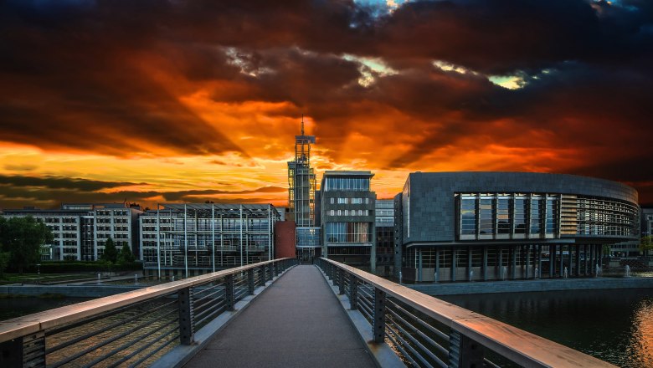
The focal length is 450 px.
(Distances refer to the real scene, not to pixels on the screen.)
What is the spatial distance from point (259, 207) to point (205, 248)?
14.7 meters

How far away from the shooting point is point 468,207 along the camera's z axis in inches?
2611

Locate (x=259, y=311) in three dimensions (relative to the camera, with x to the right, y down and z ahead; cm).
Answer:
(-177, 340, 1191)

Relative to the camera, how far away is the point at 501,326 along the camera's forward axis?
3.57m

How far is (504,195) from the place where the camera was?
67.4 m

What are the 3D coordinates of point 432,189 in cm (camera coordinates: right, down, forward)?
(1590, 82, 6712)

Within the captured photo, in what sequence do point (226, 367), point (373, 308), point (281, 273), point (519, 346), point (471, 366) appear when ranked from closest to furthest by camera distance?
point (519, 346) → point (471, 366) → point (226, 367) → point (373, 308) → point (281, 273)

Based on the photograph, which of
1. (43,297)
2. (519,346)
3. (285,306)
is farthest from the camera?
(43,297)

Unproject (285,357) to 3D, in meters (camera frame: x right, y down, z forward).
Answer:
(-0.64, 2.74, 7.05)

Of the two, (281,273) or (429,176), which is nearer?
(281,273)

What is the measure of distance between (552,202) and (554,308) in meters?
26.7

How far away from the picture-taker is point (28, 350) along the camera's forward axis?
384cm

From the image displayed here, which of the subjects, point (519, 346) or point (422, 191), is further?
point (422, 191)

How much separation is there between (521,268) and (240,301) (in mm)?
71346

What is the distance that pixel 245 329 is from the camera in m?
9.41

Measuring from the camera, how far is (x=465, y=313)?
4250 mm

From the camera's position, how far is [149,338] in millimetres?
29047

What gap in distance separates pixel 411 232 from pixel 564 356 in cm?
6446

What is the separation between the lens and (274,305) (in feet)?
43.0

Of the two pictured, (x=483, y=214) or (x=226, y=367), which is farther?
(x=483, y=214)

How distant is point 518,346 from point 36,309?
55.9m

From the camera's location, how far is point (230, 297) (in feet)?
37.5

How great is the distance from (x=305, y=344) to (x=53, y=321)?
4803 millimetres
